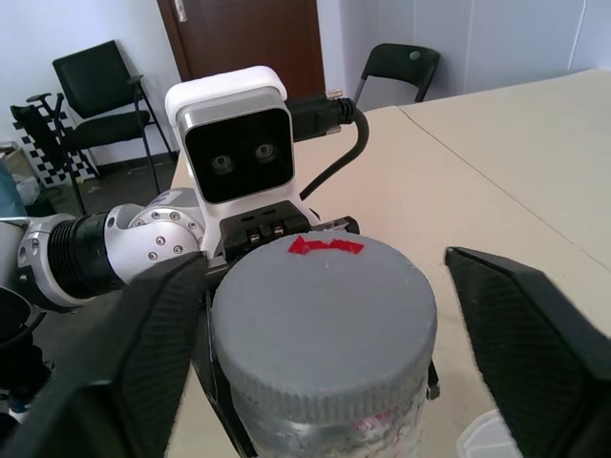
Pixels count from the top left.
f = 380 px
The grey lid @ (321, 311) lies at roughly 8.1 cm from the camera.
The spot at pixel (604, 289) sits 29.7 cm from the camera.
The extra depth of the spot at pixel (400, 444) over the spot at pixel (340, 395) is 2.0 cm.
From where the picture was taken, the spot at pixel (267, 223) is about 16.6 cm away.
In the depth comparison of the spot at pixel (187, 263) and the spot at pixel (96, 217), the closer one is the spot at pixel (187, 263).
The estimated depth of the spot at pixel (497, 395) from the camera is 8.2 cm.
